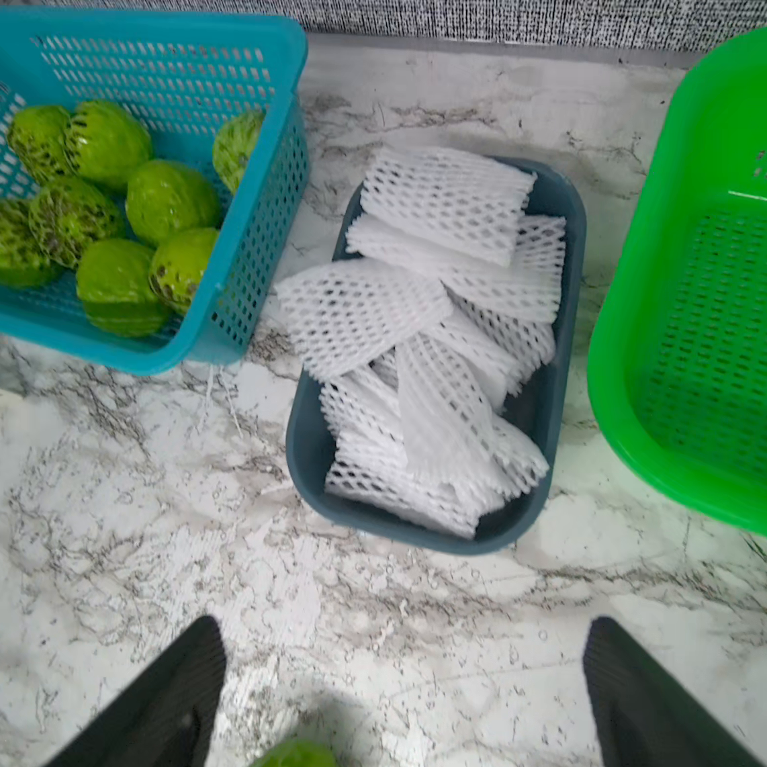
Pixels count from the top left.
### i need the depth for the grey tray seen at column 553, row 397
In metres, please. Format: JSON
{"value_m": 0.265}

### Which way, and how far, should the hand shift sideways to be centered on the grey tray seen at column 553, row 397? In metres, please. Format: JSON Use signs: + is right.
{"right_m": 0.082}

